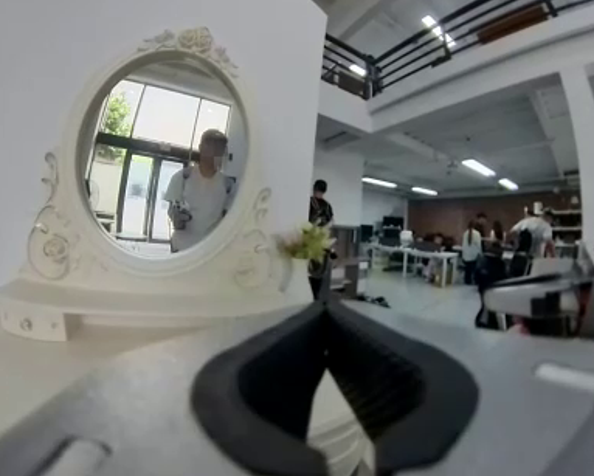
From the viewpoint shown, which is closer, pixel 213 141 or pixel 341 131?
pixel 213 141

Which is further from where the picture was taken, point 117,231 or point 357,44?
point 357,44

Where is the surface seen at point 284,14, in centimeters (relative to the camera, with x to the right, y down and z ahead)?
(-7.6, -98.9, 75.6)

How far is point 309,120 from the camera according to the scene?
2.919 feet

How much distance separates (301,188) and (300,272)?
1.080 ft

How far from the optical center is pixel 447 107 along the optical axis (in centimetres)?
217.6

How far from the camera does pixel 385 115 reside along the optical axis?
3.035m

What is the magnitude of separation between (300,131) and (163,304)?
78.2 cm

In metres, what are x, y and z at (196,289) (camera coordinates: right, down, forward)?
(-0.316, 0.168, 0.729)

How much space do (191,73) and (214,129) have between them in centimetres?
22.6

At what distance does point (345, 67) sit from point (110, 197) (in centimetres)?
395.4

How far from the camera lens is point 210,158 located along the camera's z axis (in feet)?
2.424

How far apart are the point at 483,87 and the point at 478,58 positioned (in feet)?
1.135

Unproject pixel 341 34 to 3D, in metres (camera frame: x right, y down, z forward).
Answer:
(0.941, -4.386, 3.833)

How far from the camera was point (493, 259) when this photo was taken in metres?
2.240

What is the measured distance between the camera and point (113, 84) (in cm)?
56.0

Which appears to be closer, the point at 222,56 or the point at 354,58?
the point at 222,56

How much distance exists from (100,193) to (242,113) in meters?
0.538

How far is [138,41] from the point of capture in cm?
52.2

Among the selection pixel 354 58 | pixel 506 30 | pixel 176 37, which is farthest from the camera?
pixel 354 58

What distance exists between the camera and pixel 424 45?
7.896 ft

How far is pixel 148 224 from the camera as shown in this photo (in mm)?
693

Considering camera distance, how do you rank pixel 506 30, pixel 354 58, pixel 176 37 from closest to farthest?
pixel 176 37 < pixel 506 30 < pixel 354 58
